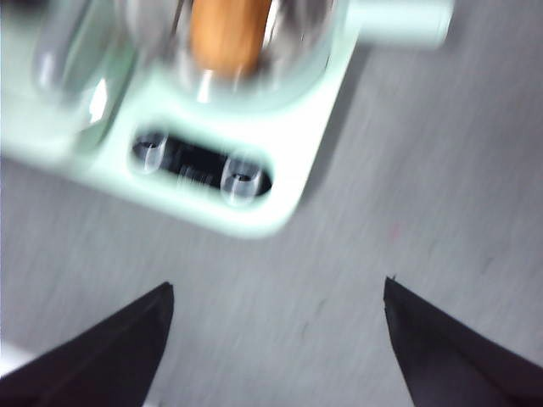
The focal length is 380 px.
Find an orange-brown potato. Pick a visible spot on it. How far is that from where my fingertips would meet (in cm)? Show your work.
Where the fingertips would meet: pixel (281, 294), depth ≈ 12.3 cm
Orange-brown potato: pixel (226, 27), depth ≈ 27.6 cm
Ahead = object depth − fingertip depth = 27.6 − 12.3 = 15.3 cm
Right of the fingertips ≈ -3.8 cm
Down from the fingertips ≈ -15.5 cm
Distance = √(ahead² + right² + down²) = √(15.3² + (-3.8)² + (-15.5)²) = 22.1 cm
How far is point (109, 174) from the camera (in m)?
0.35
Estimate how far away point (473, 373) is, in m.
0.07
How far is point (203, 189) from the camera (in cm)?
33.7
